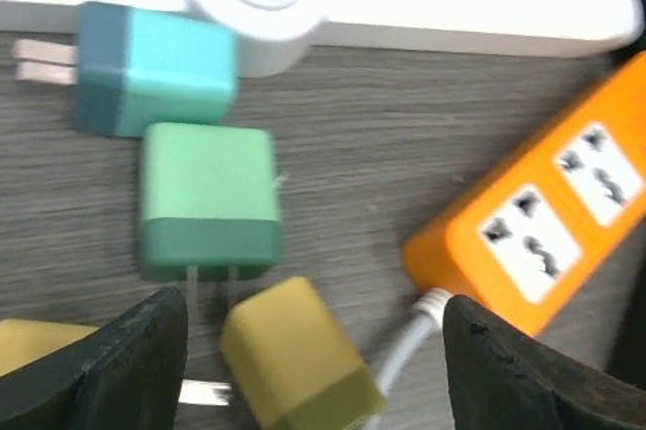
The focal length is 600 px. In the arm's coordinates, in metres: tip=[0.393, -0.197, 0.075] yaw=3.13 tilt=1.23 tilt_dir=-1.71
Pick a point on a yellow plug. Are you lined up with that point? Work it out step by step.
Yellow plug: pixel (296, 365)
Spot straight below the gripper: (295, 317)
Gap right in the image ≈ 0.001 m
Gap up in the image ≈ -0.013 m
Image right, in the arm's axes = (cos(yaw), sin(yaw)) = (cos(3.13), sin(3.13)) = (-1.000, 0.012)
Image up, in the arm's axes = (-sin(yaw), cos(yaw)) = (-0.012, -1.000)
Move = gap right × image right + gap up × image up = 0.001 × (-1.000, 0.012) + (-0.013) × (-0.012, -1.000) = (-0.001, 0.013) m
New position = tip + move = (0.393, -0.197) + (-0.001, 0.013) = (0.392, -0.184) m
Distance to move = √((-0.001)² + 0.013²) = 0.013 m
Lined up (within 0.02 m)? 0.013 < 0.02, so yes
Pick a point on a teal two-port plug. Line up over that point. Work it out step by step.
Teal two-port plug: pixel (150, 61)
Spot straight below the gripper: (295, 317)
Gap right in the image ≈ -0.045 m
Gap up in the image ≈ 0.068 m
Image right, in the arm's axes = (cos(yaw), sin(yaw)) = (cos(3.13), sin(3.13)) = (-1.000, 0.012)
Image up, in the arm's axes = (-sin(yaw), cos(yaw)) = (-0.012, -1.000)
Move = gap right × image right + gap up × image up = -0.045 × (-1.000, 0.012) + 0.068 × (-0.012, -1.000) = (0.044, -0.069) m
New position = tip + move = (0.393, -0.197) + (0.044, -0.069) = (0.437, -0.266) m
Distance to move = √(0.044² + (-0.069)²) = 0.082 m
Lined up already (within 0.02 m)? 0.082 ≥ 0.02, so no
